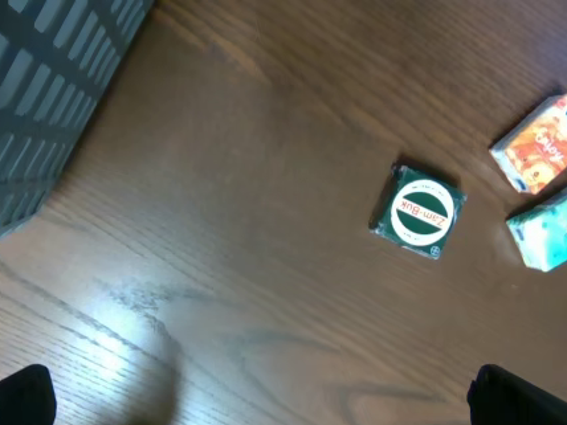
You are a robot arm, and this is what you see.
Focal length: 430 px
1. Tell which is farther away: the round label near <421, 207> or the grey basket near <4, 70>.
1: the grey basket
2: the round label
2
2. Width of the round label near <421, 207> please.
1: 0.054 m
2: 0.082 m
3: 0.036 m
1
